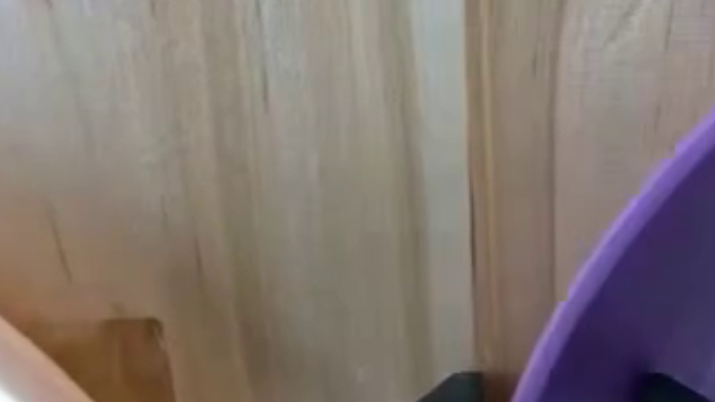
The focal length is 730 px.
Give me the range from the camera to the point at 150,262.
Its depth is about 11 cm.
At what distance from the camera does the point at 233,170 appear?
That's 11 cm.
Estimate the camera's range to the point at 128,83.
10 cm, roughly.
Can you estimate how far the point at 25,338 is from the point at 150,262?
Roughly 2 cm in a straight line.
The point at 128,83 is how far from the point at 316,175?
About 3 cm, straight-line.
